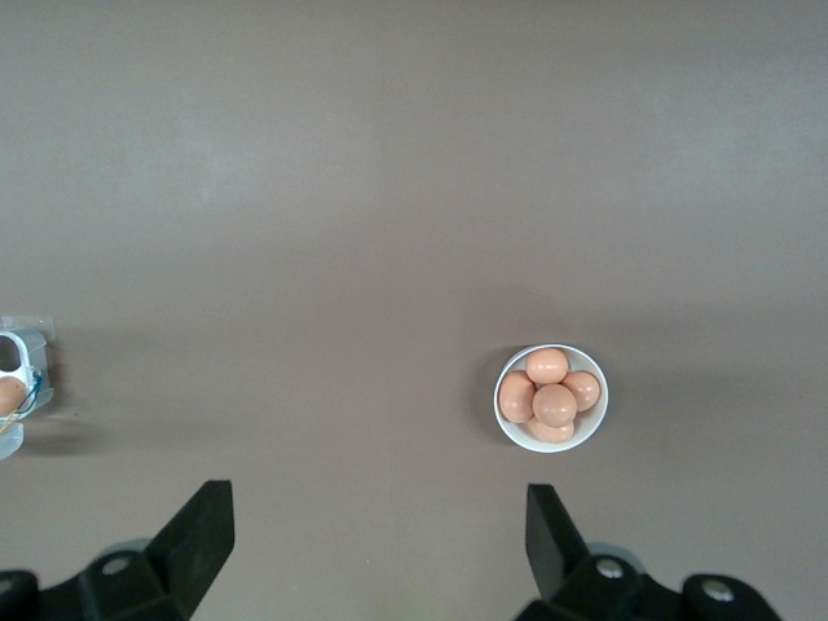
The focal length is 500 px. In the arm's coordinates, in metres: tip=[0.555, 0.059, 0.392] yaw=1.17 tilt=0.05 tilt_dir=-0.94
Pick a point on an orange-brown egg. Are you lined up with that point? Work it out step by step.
Orange-brown egg: at (553, 404)
Spot straight below the gripper: (413, 309)
Error right in the image: about 0.138 m
Error up in the image: about -0.085 m
Image right, in the arm's axes = (cos(yaw), sin(yaw)) = (cos(1.17), sin(1.17)) = (0.390, 0.921)
Image up, in the arm's axes = (-sin(yaw), cos(yaw)) = (-0.921, 0.390)
Move = error right * image right + error up * image up = 0.138 * (0.390, 0.921) + (-0.085) * (-0.921, 0.390) = (0.132, 0.094) m
New position = tip + move = (0.555, 0.059) + (0.132, 0.094) = (0.687, 0.153) m
Length of the move = sqrt(0.132^2 + 0.094^2) = 0.162 m
Lined up (within 0.02 m)? 0.162 >= 0.02, so no
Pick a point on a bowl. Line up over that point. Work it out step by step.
Bowl: at (588, 421)
Spot straight below the gripper: (413, 309)
Error right in the image: about 0.185 m
Error up in the image: about -0.115 m
Image right, in the arm's axes = (cos(yaw), sin(yaw)) = (cos(1.17), sin(1.17)) = (0.390, 0.921)
Image up, in the arm's axes = (-sin(yaw), cos(yaw)) = (-0.921, 0.390)
Move = error right * image right + error up * image up = 0.185 * (0.390, 0.921) + (-0.115) * (-0.921, 0.390) = (0.178, 0.126) m
New position = tip + move = (0.555, 0.059) + (0.178, 0.126) = (0.733, 0.185) m
Length of the move = sqrt(0.178^2 + 0.126^2) = 0.218 m
Lined up already (within 0.02 m)? 0.218 >= 0.02, so no
